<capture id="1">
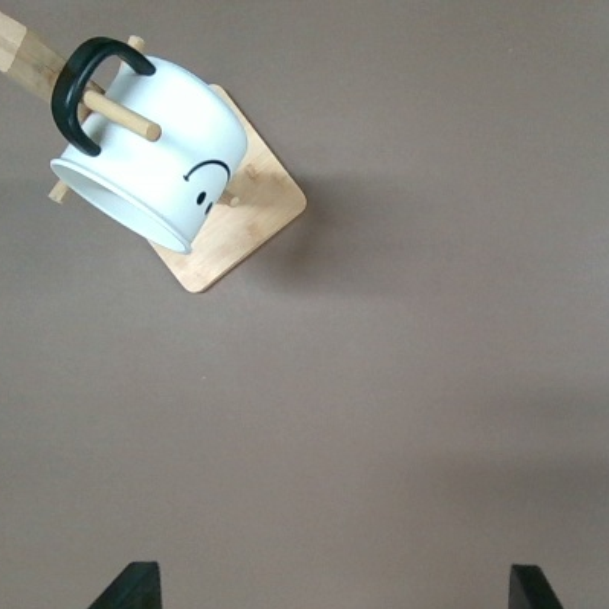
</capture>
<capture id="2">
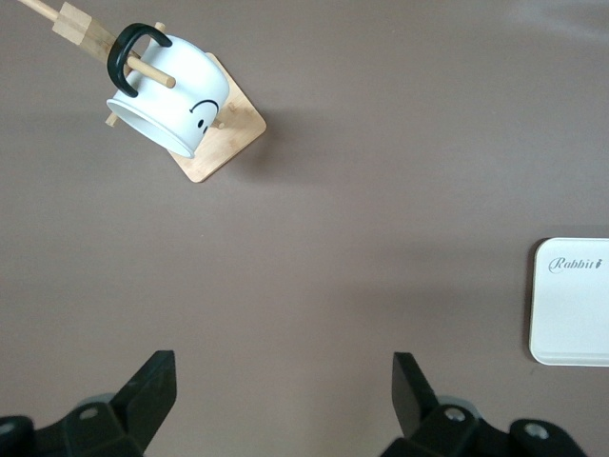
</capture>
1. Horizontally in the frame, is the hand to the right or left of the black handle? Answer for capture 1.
right
